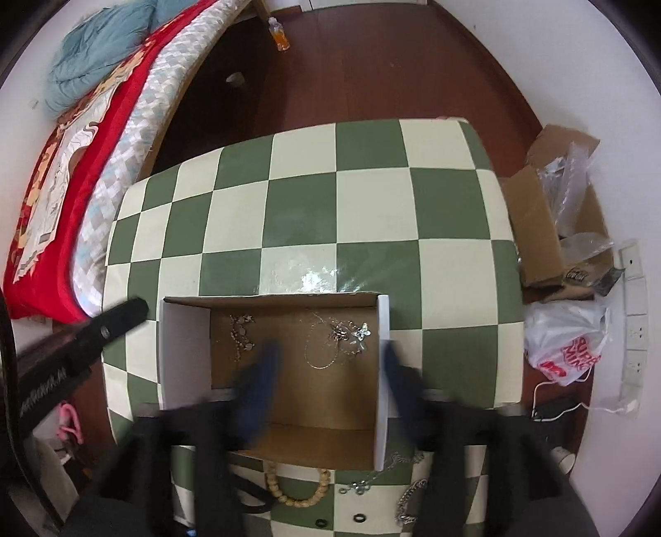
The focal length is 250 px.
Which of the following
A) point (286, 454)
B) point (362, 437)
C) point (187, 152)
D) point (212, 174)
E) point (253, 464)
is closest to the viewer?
point (286, 454)

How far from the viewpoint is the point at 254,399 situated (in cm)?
8.8

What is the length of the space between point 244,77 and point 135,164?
0.995m

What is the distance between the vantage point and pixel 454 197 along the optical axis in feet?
0.732

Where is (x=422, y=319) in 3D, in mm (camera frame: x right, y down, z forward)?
(82, 34, 212)

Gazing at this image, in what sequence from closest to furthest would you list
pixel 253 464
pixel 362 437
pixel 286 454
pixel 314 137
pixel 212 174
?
pixel 286 454
pixel 362 437
pixel 253 464
pixel 314 137
pixel 212 174

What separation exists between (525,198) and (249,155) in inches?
24.94

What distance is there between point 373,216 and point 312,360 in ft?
0.479

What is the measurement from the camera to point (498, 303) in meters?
0.199

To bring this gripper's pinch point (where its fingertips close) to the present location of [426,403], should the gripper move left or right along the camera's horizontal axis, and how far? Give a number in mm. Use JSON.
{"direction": "right", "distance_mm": 33}

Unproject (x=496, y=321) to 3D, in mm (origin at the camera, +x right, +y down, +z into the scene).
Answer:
(155, 39, 197)

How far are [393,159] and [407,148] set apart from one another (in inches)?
0.92

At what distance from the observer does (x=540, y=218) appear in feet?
1.443

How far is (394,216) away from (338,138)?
116 mm

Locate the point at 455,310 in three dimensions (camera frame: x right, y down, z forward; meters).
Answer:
(0.113, 0.026, 0.207)

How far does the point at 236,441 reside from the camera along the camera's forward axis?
7.1 centimetres

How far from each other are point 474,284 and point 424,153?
147 mm

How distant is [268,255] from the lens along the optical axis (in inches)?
9.78

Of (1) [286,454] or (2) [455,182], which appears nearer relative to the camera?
(1) [286,454]

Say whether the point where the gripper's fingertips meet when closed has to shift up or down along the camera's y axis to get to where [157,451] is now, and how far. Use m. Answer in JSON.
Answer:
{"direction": "down", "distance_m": 0.017}

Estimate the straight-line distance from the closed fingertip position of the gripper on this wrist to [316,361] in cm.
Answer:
10.0

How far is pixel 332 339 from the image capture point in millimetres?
222

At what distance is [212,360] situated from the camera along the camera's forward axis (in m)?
0.240

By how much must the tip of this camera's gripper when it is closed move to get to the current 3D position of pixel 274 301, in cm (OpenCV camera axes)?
(-4.1, -2.1, 5.8)

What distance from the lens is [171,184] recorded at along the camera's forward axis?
30.0 centimetres

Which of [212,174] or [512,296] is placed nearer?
[512,296]
